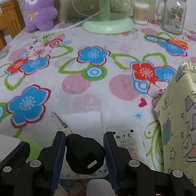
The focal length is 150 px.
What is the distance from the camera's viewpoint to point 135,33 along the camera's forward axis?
39.7cm

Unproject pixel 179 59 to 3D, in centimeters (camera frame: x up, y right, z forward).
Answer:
(9.3, 20.2, 30.8)

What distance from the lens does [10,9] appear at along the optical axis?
436 mm

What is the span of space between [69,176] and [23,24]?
2.051 feet

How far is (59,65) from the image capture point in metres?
0.305

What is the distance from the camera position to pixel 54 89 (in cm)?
25.5

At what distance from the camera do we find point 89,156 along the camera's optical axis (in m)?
0.101

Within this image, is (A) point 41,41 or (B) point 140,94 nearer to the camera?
(B) point 140,94

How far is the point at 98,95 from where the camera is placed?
0.791ft

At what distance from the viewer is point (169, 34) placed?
0.408m

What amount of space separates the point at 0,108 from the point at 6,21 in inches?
18.64

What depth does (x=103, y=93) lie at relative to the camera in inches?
9.55

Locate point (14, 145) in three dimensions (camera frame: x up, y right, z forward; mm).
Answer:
(-47, -81, 121)

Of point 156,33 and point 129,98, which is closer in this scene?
point 129,98

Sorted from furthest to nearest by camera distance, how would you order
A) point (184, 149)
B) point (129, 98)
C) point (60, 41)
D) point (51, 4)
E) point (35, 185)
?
point (51, 4) > point (60, 41) > point (129, 98) > point (184, 149) > point (35, 185)

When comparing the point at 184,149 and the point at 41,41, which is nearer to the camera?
the point at 184,149

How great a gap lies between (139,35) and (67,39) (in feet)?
0.696

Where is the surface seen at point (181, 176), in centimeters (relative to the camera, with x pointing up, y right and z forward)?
(-4.3, 4.8, 6.4)

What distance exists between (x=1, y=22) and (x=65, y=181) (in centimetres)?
66.5

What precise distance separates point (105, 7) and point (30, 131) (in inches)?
15.82

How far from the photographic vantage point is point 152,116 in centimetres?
20.9

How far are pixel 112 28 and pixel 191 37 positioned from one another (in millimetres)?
289

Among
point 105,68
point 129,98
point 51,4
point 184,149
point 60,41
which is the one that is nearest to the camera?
point 184,149
